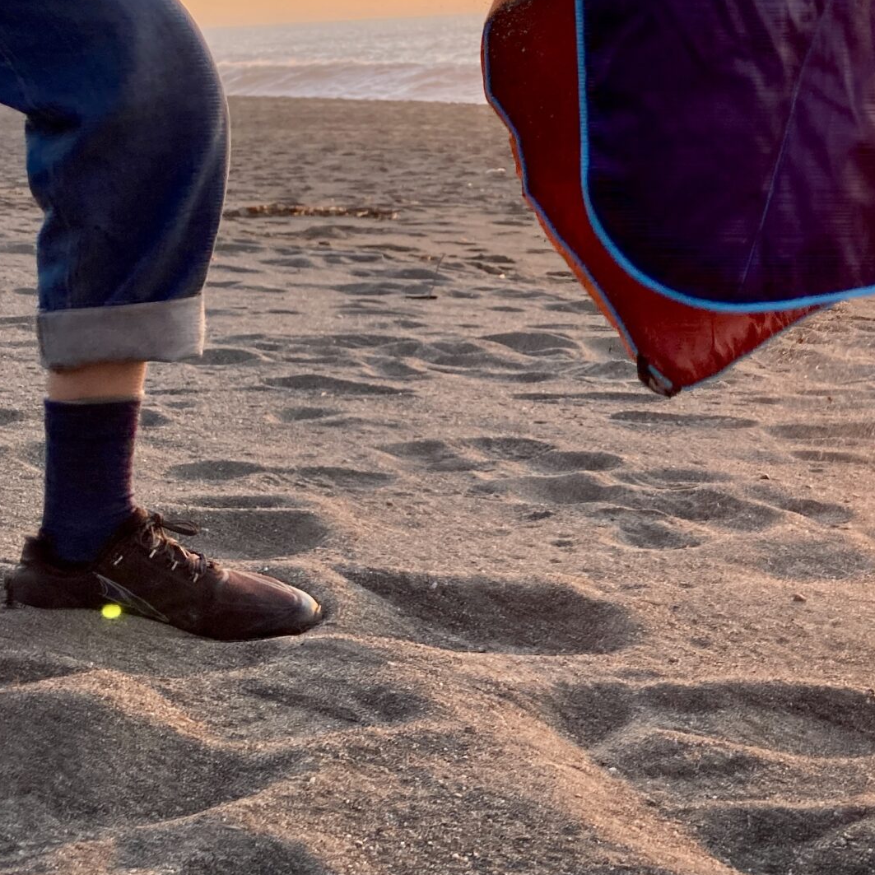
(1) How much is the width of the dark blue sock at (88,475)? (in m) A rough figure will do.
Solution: 0.08
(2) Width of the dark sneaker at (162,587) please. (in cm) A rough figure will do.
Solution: 8
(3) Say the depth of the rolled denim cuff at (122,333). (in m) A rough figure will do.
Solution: 1.85
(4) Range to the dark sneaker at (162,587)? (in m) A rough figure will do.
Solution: 1.97
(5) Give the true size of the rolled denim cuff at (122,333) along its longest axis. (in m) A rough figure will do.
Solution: 0.14
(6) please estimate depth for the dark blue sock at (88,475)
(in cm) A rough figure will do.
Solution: 196
